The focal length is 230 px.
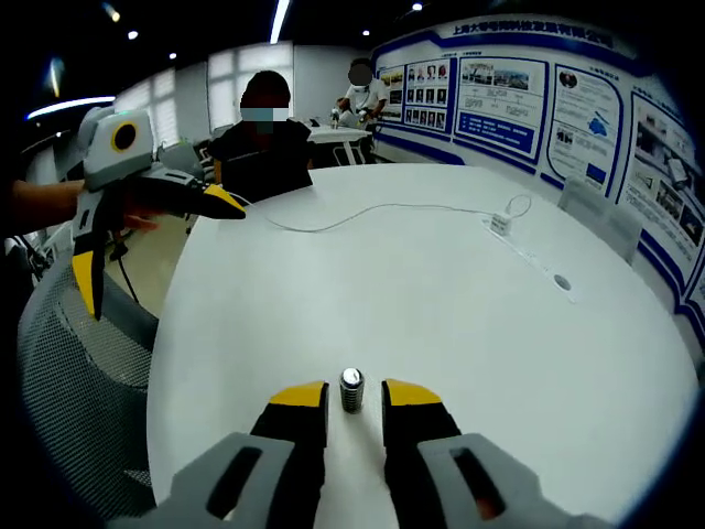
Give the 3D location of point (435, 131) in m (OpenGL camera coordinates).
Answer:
(1.051, 1.876, -2.545)

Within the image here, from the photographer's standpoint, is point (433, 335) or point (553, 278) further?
point (553, 278)

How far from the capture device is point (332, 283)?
277 mm

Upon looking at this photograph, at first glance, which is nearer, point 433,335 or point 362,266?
point 433,335

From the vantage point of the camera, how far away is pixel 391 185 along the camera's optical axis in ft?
1.875

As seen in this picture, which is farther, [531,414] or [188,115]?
[188,115]

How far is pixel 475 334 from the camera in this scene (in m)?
0.218

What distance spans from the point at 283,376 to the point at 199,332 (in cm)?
11.6

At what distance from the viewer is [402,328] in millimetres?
226

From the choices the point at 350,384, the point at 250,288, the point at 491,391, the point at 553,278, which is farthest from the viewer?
the point at 553,278

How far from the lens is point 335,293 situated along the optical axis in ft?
0.867

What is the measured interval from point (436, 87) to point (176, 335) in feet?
11.085

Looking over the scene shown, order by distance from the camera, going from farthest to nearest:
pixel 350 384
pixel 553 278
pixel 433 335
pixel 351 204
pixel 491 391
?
1. pixel 351 204
2. pixel 553 278
3. pixel 433 335
4. pixel 491 391
5. pixel 350 384

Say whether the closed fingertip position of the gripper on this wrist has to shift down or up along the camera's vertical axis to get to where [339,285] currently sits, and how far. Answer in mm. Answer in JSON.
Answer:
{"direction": "up", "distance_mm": 46}

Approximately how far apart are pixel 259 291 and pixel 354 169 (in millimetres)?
574

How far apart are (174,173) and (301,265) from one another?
20.0cm

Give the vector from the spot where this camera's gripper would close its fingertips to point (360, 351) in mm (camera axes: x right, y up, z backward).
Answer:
(0, -11, -81)

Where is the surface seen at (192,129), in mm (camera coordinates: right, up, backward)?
(-3000, 2613, -2813)

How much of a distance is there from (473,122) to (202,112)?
4.332 meters

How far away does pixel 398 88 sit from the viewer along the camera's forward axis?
9.330 feet

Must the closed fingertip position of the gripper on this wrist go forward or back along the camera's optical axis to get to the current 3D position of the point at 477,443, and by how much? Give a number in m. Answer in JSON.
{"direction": "back", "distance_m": 0.079}

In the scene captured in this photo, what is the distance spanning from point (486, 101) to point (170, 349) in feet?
9.281

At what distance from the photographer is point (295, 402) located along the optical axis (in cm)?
8.2

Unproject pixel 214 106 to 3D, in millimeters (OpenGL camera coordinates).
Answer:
(-2559, 2989, -2757)

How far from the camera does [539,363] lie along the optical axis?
0.180 metres

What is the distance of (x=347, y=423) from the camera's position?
0.499 ft

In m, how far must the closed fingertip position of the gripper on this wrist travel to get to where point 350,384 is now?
0.008
